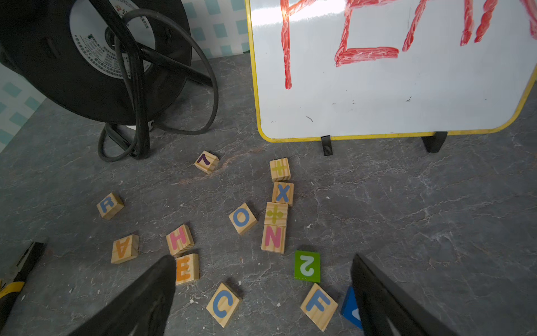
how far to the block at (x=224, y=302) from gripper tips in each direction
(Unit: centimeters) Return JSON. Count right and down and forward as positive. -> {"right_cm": -4.8, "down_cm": 14.9, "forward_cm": 6.7}
